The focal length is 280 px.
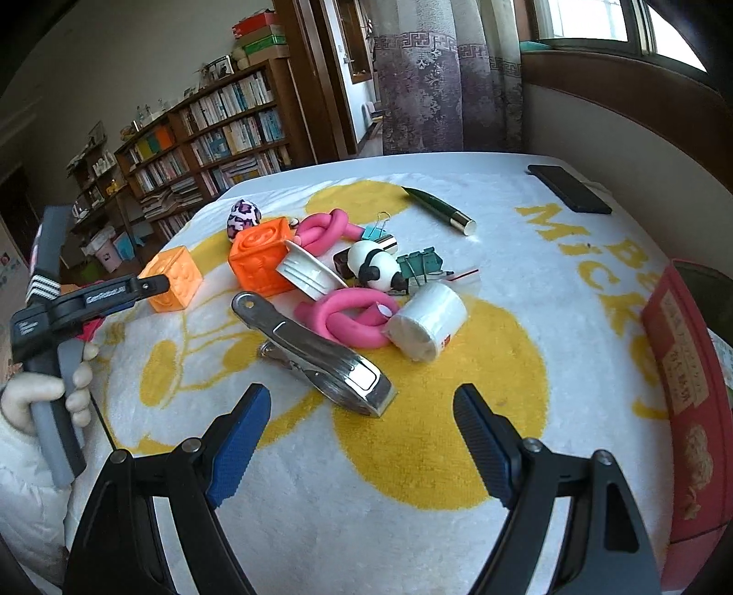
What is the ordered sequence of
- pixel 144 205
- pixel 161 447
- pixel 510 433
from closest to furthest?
pixel 510 433 → pixel 161 447 → pixel 144 205

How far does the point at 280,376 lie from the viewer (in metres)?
0.187

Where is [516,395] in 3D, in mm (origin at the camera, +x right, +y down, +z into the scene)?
(94, 50, 145)

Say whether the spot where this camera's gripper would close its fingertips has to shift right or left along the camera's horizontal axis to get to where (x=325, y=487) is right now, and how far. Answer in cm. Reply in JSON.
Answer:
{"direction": "left", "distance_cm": 2.0}

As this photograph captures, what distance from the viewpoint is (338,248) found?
288 millimetres

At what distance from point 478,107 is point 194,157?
178.1 cm

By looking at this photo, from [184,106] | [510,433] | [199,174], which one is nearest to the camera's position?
[510,433]

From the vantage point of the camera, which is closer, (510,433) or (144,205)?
(510,433)

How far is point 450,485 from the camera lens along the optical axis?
0.390 ft

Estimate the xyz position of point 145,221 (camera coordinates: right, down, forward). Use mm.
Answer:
(-1953, -820, 1904)

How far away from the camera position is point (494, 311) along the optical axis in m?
0.192

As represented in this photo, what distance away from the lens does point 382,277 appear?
0.654 feet

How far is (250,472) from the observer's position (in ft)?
0.457

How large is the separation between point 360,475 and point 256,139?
1801 mm

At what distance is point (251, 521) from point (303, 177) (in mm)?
552

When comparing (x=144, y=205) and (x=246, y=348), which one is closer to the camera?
(x=246, y=348)

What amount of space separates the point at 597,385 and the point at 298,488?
0.640ft

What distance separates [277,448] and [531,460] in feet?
0.454

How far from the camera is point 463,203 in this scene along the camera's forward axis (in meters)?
0.314

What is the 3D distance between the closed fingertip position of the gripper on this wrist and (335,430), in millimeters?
44

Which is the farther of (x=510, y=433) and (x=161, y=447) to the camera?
(x=161, y=447)

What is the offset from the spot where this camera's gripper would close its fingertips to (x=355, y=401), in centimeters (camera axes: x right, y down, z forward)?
(-0.4, 1.0, 1.3)

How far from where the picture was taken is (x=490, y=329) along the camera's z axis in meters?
0.182

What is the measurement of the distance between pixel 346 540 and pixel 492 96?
96.2cm

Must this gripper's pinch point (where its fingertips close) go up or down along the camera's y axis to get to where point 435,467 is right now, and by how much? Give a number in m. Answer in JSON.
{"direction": "down", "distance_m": 0.045}

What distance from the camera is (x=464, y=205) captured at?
31.0cm

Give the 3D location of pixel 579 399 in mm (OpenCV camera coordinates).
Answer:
(136, 54, 129)
